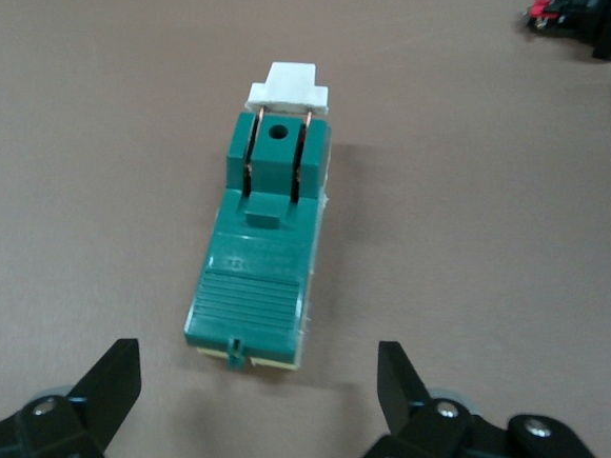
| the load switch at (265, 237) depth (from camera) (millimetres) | 172 |
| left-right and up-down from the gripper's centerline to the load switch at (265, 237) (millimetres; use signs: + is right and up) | [3, 50] |
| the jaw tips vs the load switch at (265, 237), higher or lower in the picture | lower |
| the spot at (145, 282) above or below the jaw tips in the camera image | above |
